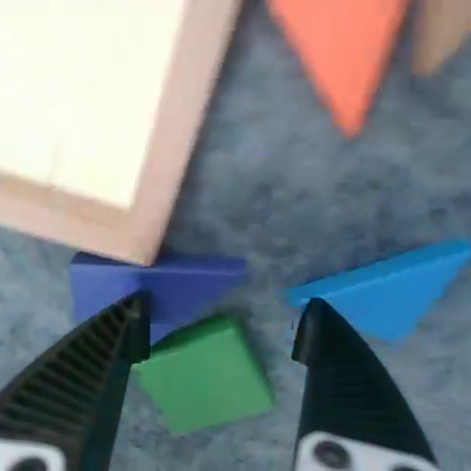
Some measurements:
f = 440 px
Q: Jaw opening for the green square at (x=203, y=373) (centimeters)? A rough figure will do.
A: approximately 4cm
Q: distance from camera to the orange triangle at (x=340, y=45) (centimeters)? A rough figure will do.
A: approximately 9cm
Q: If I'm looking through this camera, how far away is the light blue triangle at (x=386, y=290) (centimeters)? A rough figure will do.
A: approximately 12cm
